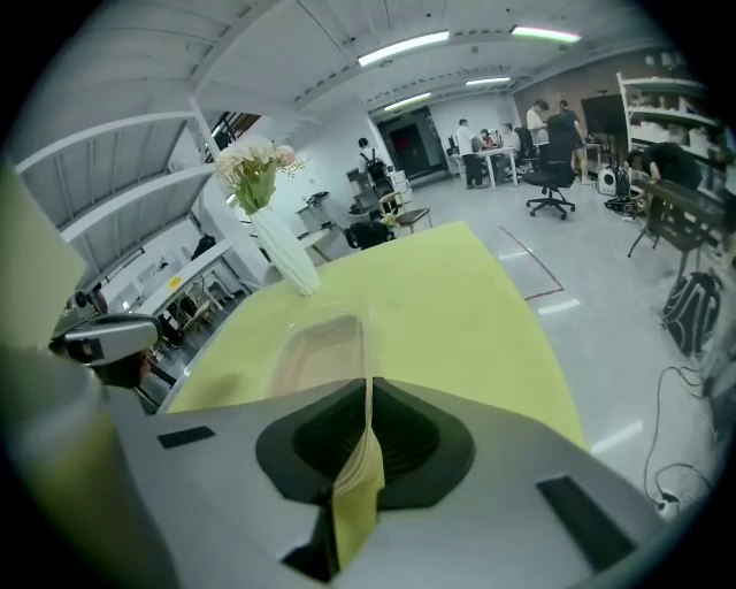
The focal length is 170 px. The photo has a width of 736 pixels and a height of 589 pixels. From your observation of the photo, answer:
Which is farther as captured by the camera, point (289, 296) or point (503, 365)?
point (289, 296)

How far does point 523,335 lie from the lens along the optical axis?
14.2cm

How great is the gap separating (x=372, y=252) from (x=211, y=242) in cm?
84.5

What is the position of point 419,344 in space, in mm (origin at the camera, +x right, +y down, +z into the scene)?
(58, 60, 194)

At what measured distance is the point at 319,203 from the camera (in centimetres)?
373.9

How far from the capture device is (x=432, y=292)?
0.249m

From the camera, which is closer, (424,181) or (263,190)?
(263,190)

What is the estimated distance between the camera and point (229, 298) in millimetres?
3232

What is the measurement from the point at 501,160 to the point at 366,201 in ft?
10.415

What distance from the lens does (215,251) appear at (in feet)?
2.125

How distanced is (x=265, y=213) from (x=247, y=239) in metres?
1.290

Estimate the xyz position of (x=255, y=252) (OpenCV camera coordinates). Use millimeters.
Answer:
(-972, -347, 1310)

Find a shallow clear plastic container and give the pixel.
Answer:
[315,350]

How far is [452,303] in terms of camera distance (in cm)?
21.9

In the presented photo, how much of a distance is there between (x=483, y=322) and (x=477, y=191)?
13.066 feet

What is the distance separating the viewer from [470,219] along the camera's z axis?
2.103 m

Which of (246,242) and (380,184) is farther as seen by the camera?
(380,184)

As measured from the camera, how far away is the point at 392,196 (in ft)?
5.905
